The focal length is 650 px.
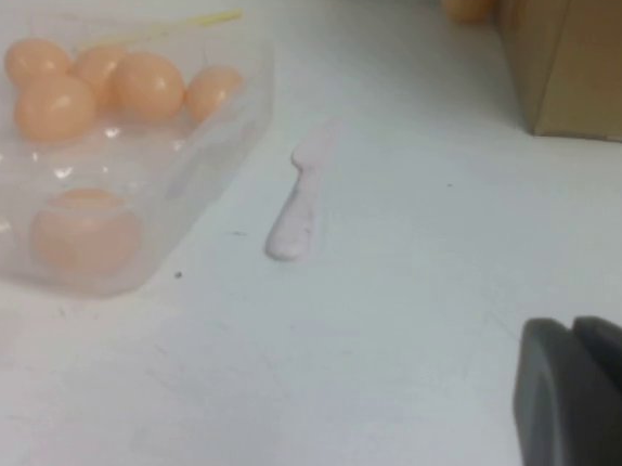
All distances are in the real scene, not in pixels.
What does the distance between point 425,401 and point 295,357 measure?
0.061 m

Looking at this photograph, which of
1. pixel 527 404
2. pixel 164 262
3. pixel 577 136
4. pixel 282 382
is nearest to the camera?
pixel 527 404

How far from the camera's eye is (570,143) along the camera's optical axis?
0.461 m

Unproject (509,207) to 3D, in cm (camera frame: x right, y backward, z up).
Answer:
(12.1, -39.8, 1.5)

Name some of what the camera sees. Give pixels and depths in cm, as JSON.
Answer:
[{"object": "egg box", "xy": [211, 146], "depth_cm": 37.3}]

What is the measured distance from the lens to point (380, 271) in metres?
0.348

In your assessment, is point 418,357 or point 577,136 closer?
point 418,357

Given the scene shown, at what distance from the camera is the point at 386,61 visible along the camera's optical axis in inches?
22.54

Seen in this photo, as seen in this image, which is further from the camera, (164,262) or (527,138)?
(527,138)

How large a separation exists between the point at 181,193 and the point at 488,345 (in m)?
0.175

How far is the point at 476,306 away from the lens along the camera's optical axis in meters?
0.328

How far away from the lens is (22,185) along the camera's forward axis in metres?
0.395

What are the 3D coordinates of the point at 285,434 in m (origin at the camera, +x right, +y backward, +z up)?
(-0.010, -0.265, -0.082)

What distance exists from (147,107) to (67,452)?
9.09 inches

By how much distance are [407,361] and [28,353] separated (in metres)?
0.171

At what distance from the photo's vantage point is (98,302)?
32.5 centimetres

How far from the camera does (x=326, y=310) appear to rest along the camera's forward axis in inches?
12.71

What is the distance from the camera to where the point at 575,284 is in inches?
13.49
